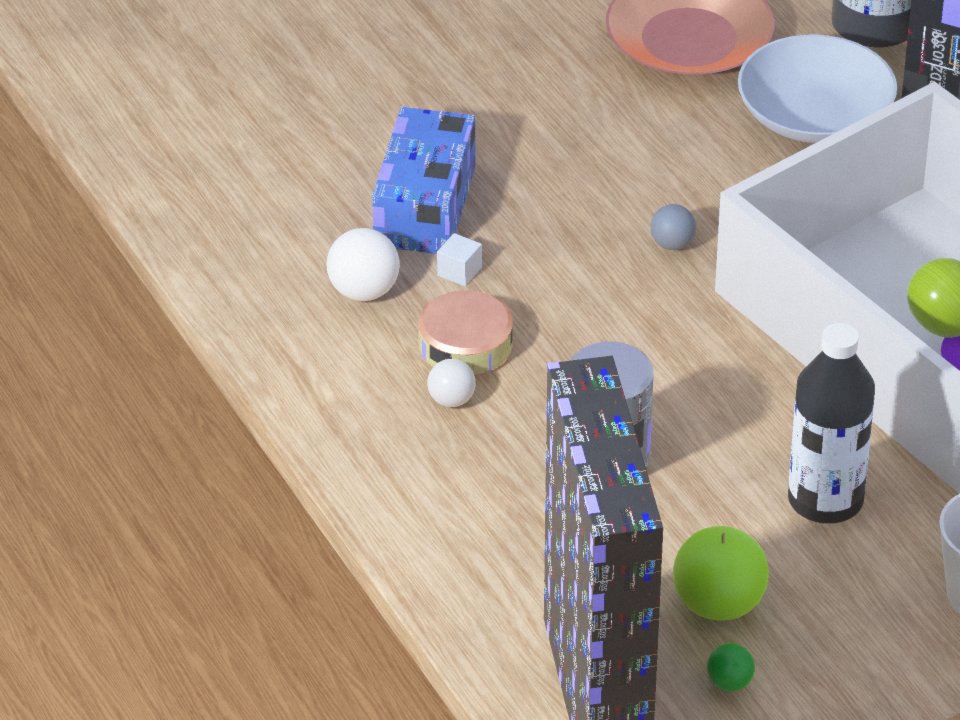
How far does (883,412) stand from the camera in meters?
3.188

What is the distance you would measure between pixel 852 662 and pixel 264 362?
622 mm

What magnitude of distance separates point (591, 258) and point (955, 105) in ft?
1.197

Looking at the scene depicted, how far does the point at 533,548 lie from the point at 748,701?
0.809 feet

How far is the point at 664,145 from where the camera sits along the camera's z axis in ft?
11.440

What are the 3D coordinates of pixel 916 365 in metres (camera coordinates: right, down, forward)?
(0.376, 0.005, 3.112)

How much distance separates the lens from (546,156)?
3475 millimetres

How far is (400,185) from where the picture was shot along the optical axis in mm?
3347

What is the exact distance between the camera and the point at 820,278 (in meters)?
3.178

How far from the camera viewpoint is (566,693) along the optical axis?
9.688 ft

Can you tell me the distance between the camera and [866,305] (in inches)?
123.72

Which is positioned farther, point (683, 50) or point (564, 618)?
point (683, 50)

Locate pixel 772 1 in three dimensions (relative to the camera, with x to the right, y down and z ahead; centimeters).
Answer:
(29.5, -36.2, 365.1)

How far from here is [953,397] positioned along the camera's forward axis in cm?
308.6

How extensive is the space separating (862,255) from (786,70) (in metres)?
0.267

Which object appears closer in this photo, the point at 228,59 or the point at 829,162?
the point at 829,162

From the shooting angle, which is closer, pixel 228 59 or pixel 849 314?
pixel 849 314
